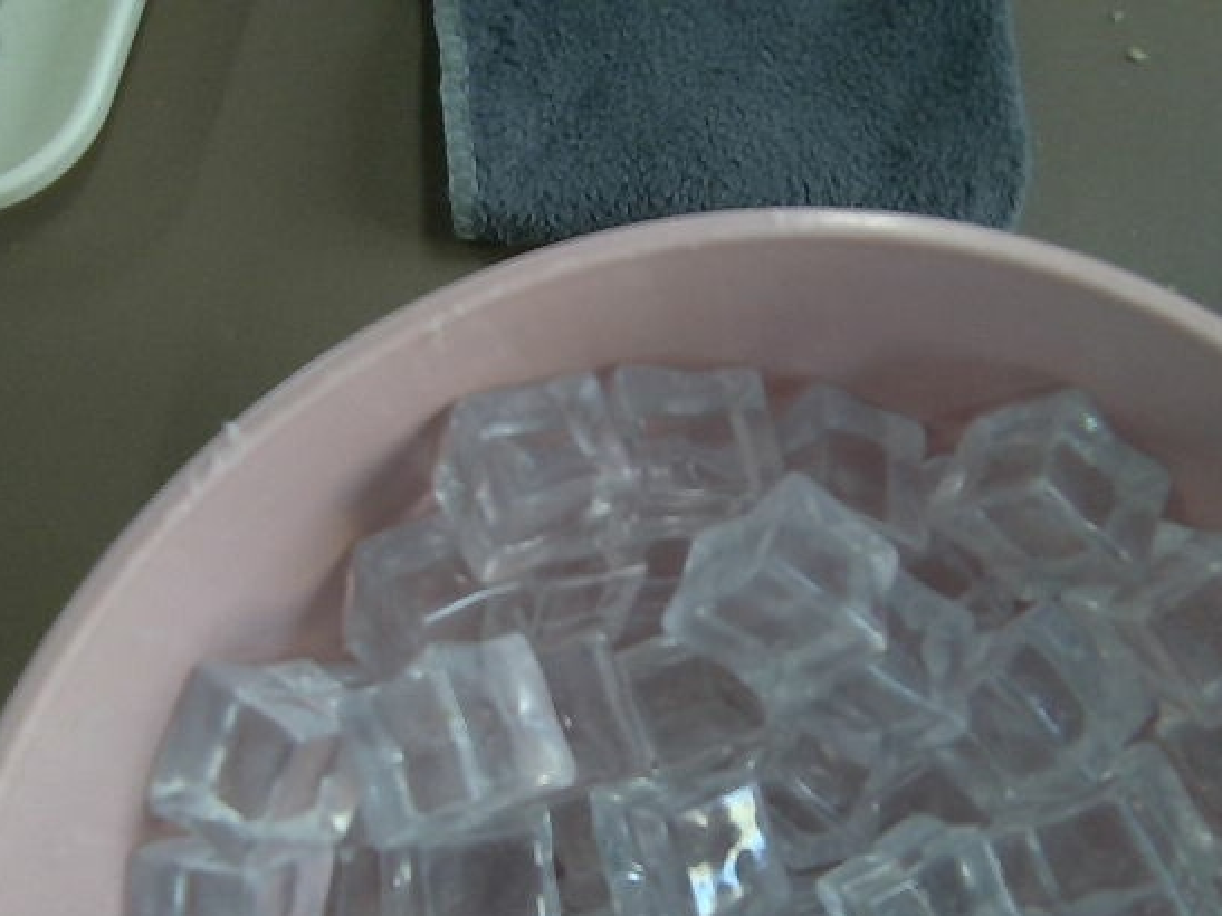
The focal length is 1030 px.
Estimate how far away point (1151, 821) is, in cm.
15.3
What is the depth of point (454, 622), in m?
0.155
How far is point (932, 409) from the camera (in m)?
0.157
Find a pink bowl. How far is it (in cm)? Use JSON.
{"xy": [937, 318], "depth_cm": 13.7}
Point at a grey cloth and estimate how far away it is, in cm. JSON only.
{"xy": [593, 112], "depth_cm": 21.4}
